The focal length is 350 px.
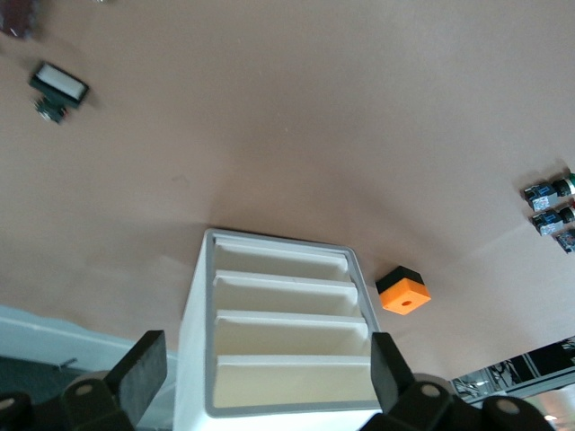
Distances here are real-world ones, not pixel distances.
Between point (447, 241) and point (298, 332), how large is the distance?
0.366 meters

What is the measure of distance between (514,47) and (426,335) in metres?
0.830

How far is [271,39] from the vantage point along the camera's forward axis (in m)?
0.388

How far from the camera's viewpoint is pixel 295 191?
0.558m

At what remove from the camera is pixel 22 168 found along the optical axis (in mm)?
471

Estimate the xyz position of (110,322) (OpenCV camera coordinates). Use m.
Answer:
(-0.406, 0.233, 0.778)

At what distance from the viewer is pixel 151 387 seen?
13.5 centimetres

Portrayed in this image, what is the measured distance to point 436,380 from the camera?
0.115m

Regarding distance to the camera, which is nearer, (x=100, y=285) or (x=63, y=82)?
(x=63, y=82)

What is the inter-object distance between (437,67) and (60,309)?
2.679ft

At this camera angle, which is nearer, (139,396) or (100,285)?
(139,396)

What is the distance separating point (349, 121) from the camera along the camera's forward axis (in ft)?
1.560

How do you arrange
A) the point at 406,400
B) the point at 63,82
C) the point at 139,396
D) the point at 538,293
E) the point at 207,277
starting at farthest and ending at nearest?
the point at 538,293
the point at 207,277
the point at 63,82
the point at 139,396
the point at 406,400

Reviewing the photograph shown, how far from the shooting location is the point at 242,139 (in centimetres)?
47.7

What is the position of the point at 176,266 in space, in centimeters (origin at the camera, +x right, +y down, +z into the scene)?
(-21.6, 8.9, 66.0)

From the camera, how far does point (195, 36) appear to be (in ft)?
1.235

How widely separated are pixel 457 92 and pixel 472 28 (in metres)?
0.081
